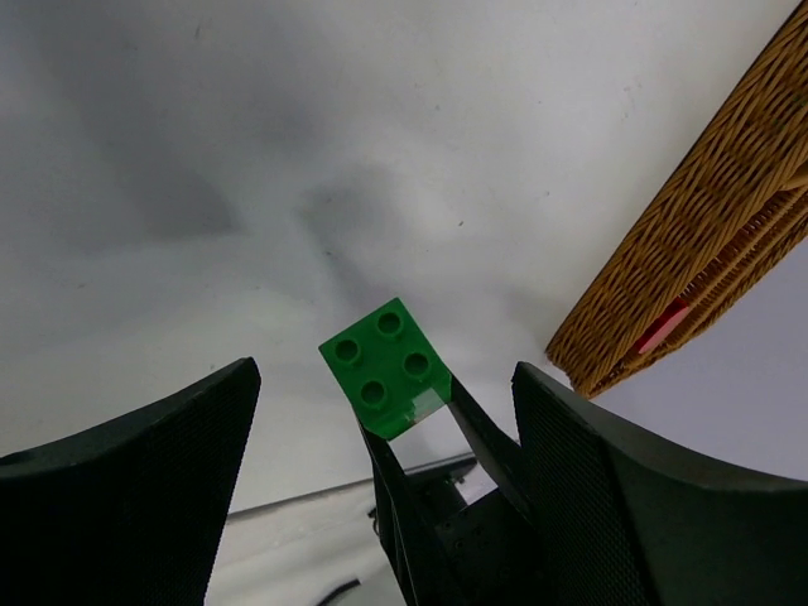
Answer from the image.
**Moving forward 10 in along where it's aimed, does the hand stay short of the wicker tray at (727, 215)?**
Nope.

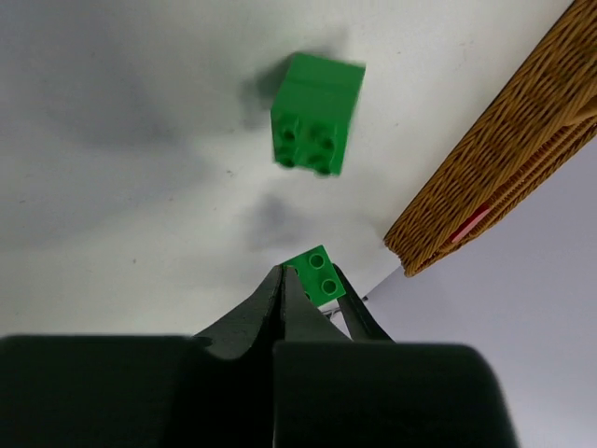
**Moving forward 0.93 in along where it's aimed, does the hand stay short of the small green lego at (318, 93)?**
Yep.

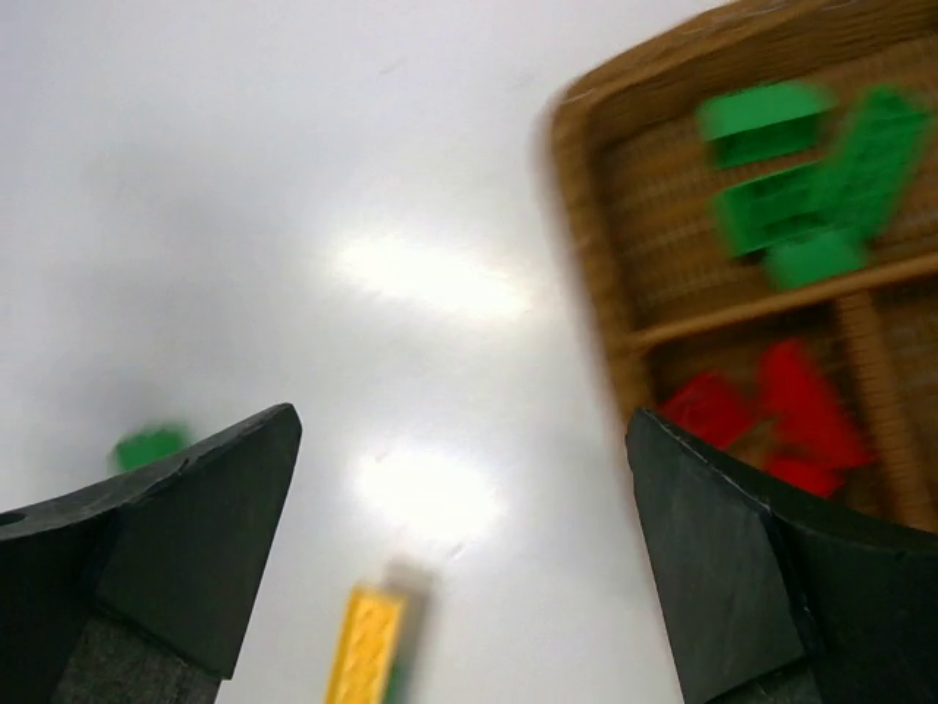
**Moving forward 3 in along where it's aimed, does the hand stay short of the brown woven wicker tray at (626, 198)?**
Yep.

